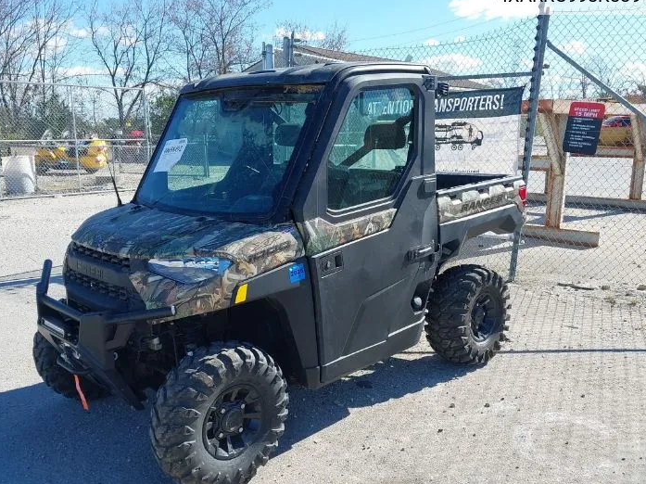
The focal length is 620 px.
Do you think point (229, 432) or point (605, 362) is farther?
point (605, 362)

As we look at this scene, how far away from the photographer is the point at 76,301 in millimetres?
3556

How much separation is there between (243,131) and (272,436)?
1.79 meters

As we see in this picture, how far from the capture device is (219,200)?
3637mm

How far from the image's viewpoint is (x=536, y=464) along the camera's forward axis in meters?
3.50

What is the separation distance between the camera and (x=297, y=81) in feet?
11.8

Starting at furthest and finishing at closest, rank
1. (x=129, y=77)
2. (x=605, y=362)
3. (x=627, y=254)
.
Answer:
(x=129, y=77) > (x=627, y=254) > (x=605, y=362)

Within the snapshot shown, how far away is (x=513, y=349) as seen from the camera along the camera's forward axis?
5212 mm

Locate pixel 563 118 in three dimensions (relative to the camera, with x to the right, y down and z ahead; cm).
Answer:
(346, -178, 908)

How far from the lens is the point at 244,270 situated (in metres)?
3.08

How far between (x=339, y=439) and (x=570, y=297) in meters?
3.76

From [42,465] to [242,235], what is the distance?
5.96ft

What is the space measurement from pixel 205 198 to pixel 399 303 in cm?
139

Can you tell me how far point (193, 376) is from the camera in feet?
9.89

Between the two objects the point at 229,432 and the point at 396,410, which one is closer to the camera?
the point at 229,432

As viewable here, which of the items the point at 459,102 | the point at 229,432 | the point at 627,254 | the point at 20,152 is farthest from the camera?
the point at 20,152

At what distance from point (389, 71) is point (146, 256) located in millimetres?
1850

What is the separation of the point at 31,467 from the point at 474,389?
9.61 ft

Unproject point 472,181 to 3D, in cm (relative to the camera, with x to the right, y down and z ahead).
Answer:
(125, -51, 528)

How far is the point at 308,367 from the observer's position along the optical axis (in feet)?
11.5

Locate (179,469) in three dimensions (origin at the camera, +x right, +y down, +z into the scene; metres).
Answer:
(-0.70, 1.11, 3.00)

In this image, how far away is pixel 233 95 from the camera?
3868mm

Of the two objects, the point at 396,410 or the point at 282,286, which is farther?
the point at 396,410
